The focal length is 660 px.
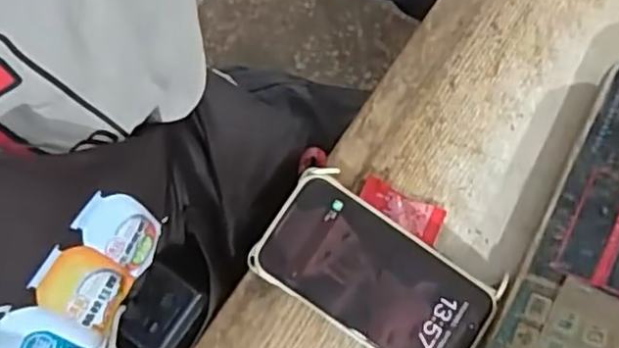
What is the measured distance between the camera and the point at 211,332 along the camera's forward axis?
466 millimetres

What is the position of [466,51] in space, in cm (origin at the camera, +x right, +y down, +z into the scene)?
(13.0, -10.1, 53.4)

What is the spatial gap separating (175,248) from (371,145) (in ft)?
0.537

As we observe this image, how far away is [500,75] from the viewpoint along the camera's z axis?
530 mm

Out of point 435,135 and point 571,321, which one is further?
point 435,135

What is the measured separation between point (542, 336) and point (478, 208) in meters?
0.110

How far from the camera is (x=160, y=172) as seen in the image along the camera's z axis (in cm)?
43.8

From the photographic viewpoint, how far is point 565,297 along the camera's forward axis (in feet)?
1.448

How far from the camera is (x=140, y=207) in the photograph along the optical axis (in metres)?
0.397

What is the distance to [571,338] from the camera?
0.428 meters

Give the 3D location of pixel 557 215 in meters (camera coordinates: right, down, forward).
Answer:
(0.177, 0.028, 0.468)

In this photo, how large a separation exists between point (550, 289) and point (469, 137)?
0.438 feet

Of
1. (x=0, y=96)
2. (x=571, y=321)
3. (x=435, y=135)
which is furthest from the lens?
(x=435, y=135)

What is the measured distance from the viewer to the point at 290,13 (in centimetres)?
120.7

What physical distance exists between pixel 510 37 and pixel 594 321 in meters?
0.235

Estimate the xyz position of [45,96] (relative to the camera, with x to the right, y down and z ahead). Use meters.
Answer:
(-0.095, -0.028, 0.237)

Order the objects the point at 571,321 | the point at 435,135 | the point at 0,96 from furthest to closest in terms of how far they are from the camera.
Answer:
the point at 435,135
the point at 571,321
the point at 0,96

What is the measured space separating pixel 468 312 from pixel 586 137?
0.154 meters

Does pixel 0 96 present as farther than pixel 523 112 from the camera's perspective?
No

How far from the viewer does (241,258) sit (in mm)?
504

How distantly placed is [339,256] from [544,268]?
0.463 ft

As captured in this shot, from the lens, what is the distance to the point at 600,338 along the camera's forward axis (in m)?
0.419

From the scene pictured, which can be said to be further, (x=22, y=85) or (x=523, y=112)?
(x=523, y=112)
